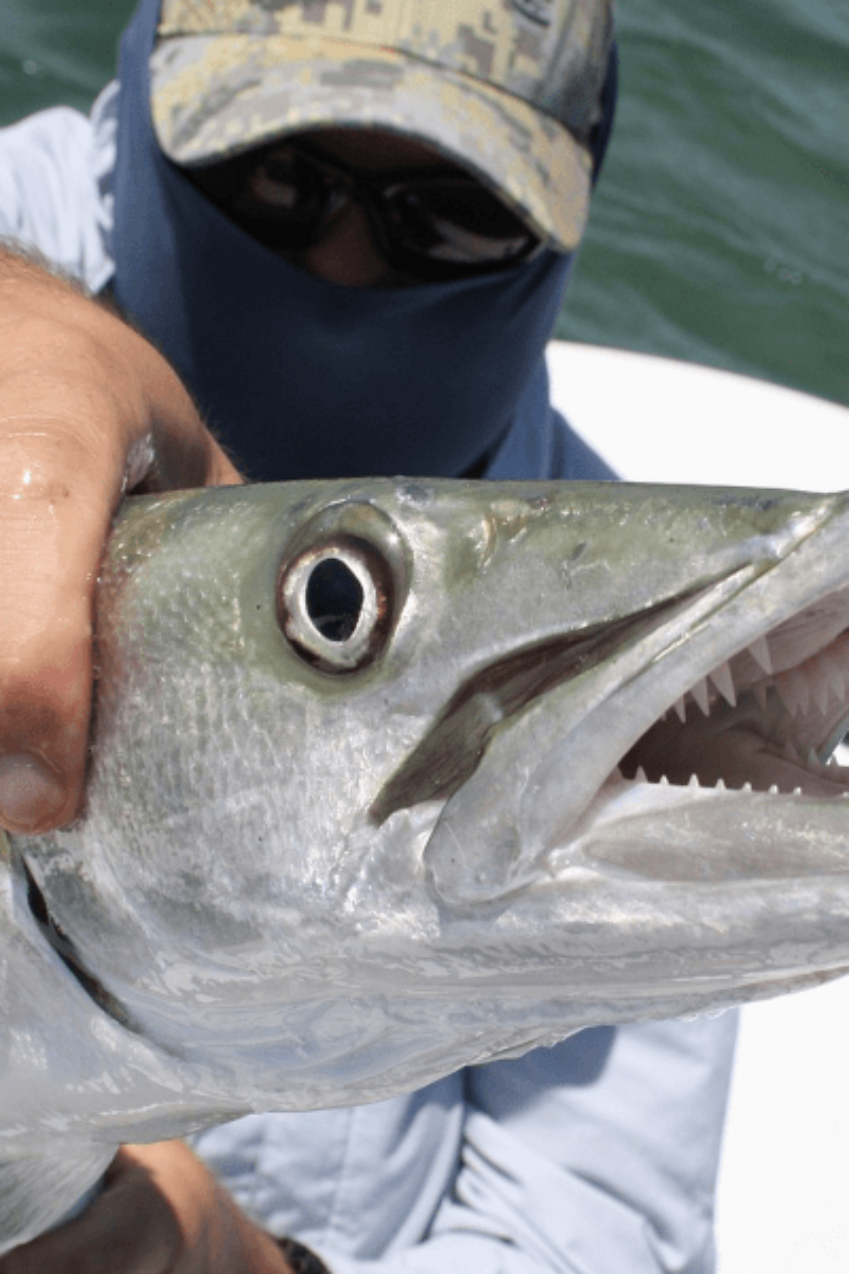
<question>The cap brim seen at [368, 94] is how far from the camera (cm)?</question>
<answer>77.0 cm.</answer>
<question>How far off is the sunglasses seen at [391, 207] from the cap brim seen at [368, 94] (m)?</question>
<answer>0.048 m.</answer>
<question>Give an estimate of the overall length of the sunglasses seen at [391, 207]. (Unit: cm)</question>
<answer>13.7 cm.</answer>
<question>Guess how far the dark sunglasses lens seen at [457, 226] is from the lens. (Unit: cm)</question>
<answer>81.6 cm.</answer>
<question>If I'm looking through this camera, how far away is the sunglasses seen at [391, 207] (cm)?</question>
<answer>80.1 cm.</answer>
